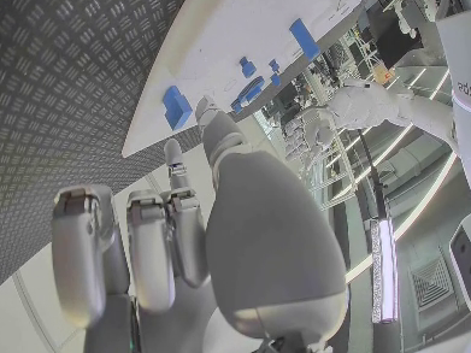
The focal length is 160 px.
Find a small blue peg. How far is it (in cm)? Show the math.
Position in the image: (176, 105)
Edge pixels: (165, 111), (188, 102)
Size in the image = sqrt((188 - 165)^2 + (111 - 102)^2) = 25 px
Actual size: about 2.1 cm
Distance = focal length * actual size / size in the image = 160 * 2.1 / 25 = 13.4 cm
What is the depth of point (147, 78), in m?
0.112
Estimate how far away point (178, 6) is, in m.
0.076
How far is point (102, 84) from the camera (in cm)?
8.3
